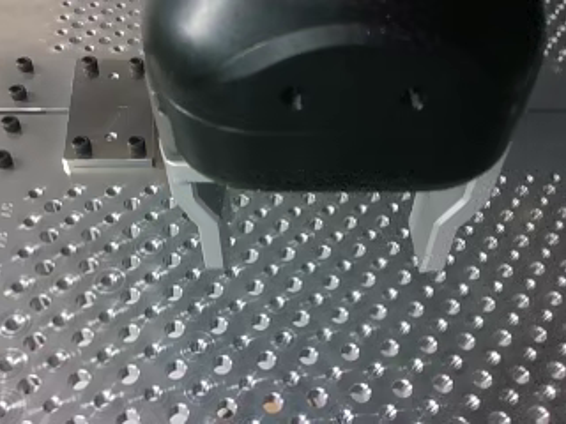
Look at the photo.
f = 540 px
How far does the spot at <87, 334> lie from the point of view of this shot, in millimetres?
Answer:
242 mm
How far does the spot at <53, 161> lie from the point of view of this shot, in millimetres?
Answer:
310 mm
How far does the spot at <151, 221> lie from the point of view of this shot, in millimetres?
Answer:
290 mm
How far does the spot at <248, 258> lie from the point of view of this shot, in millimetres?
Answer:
287 mm
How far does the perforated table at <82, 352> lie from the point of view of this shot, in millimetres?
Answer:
235 mm
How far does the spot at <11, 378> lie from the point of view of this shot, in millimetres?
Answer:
224 mm
